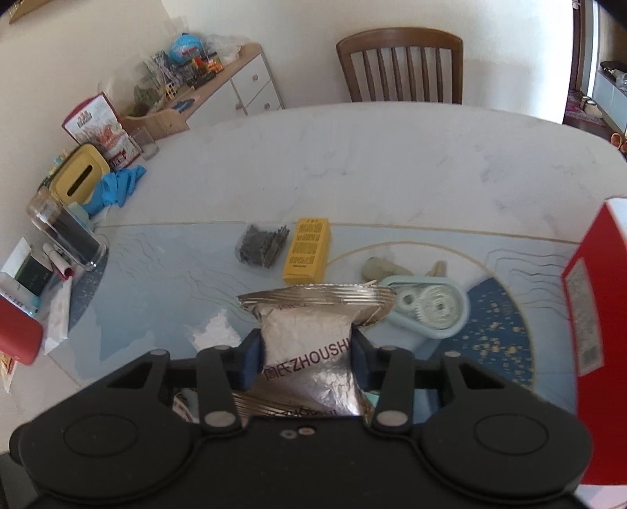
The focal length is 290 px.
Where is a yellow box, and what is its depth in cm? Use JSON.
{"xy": [308, 251], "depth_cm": 28.2}
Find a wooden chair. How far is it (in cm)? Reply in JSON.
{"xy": [400, 65], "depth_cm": 85.4}
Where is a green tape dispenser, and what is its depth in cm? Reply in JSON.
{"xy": [429, 309], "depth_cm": 22.6}
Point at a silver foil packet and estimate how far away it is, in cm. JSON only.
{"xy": [310, 349], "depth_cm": 12.8}
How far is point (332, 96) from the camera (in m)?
1.10
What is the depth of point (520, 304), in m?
0.22
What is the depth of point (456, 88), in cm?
82.3
